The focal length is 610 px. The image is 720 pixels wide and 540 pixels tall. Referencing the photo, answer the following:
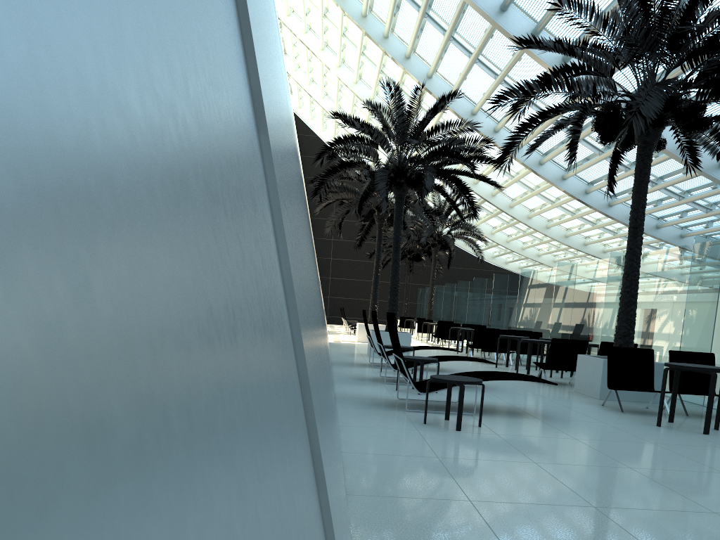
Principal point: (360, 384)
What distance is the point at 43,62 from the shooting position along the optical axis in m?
0.19

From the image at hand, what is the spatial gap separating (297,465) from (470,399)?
8053 millimetres

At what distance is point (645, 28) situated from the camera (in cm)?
821

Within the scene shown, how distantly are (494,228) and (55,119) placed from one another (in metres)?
35.1

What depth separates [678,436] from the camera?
688cm

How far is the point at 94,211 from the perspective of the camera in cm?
22

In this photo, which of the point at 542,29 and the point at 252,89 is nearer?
the point at 252,89

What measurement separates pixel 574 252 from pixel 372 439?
95.5 ft

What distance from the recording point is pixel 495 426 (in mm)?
6698

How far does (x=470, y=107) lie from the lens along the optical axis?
2076 centimetres

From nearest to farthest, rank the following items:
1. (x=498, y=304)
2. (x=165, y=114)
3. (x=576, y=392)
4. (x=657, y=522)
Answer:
(x=165, y=114) → (x=657, y=522) → (x=576, y=392) → (x=498, y=304)

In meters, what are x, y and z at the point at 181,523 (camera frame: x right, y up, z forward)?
(-0.08, -0.06, 0.26)

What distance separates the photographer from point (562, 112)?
33.5ft

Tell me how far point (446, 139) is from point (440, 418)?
9.28m

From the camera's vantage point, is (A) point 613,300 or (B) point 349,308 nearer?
(A) point 613,300

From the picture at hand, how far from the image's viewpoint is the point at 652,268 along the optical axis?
11631 mm

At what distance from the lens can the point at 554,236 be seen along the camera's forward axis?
2754cm

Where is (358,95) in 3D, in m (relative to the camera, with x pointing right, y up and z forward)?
(-0.05, 12.39, 26.29)

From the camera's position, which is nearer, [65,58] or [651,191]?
[65,58]

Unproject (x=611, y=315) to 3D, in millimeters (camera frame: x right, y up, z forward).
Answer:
(5103, 1395, 12445)

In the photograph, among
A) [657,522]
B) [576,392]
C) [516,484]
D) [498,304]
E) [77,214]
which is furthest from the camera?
[498,304]

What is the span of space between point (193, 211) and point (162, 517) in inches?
9.3

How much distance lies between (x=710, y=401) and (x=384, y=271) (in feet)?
111
